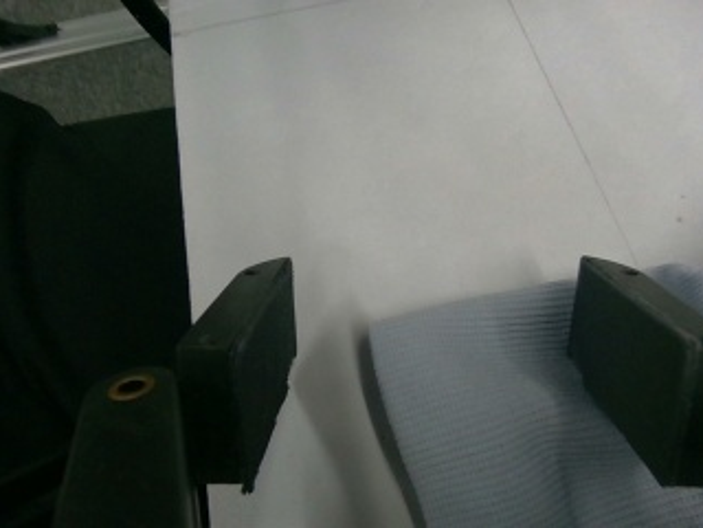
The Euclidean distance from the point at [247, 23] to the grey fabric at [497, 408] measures 13.9 centimeters.
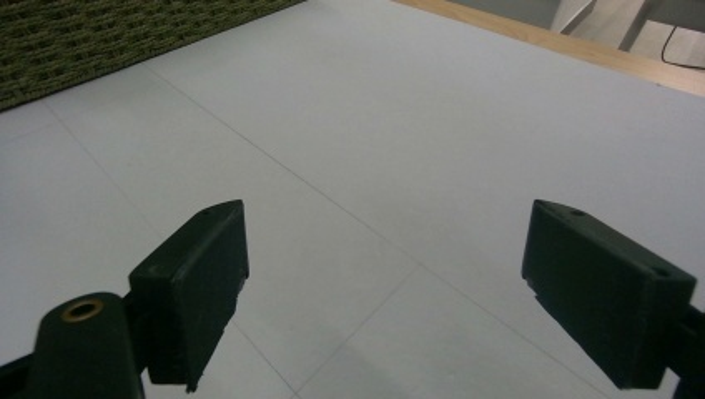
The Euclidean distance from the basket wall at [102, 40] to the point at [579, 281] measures 41.6 centimeters.
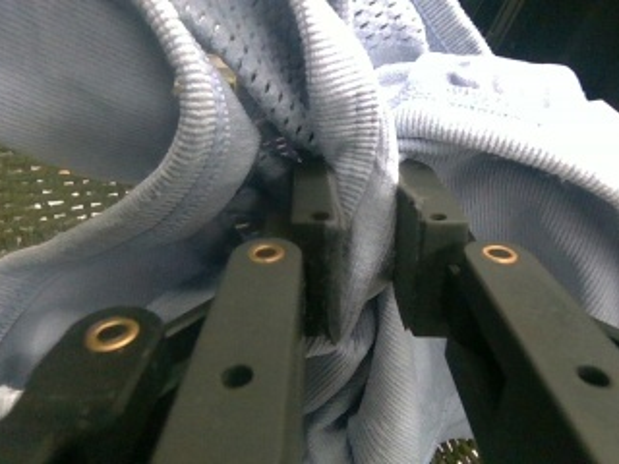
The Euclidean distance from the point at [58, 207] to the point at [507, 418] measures 33.0 centimeters.
